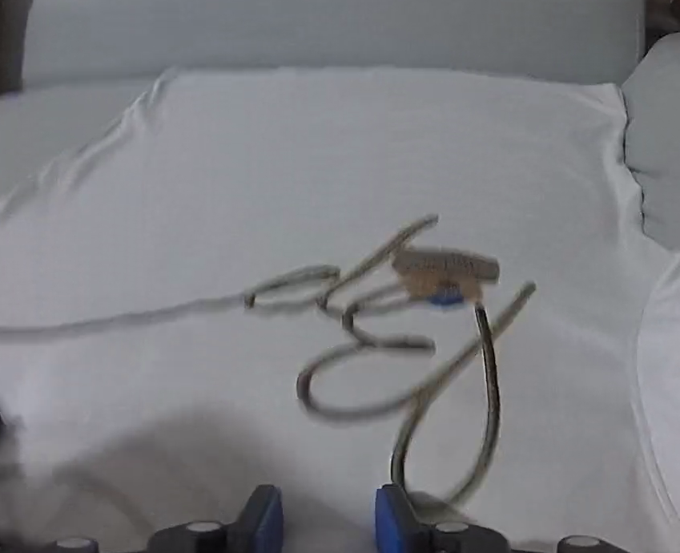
[request] What's the distance from my viewpoint to the point at (167,422)? Measure in inches.
[reply] 7.8 inches.
[request] Figure out the depth difference between the point at (2,82) and the closer point at (315,373)
Measure in inches.
[reply] I'd say 22.1 inches.
[request] Quick one: depth of the point at (431,168)? Measure in inches.
[reply] The point at (431,168) sits about 15.4 inches away.
[request] What's the 3D distance the point at (167,422) to the point at (161,195)? Measure in inches.
[reply] ~8.6 inches
[request] How far into the scene is the point at (161,195), counting from the camera? Measure in inches.
[reply] 15.0 inches or so.
[request] How far does the camera sit from the point at (364,9)? Measure in inches.
[reply] It's about 23.0 inches away.
[request] Please tell me the depth of the point at (633,345) as seen from the camera. Measure in inches.
[reply] That's 8.9 inches.
[request] The point at (315,373) is how far from the point at (2,82)? Measure in inches.
[reply] Estimated: 32.7 inches.
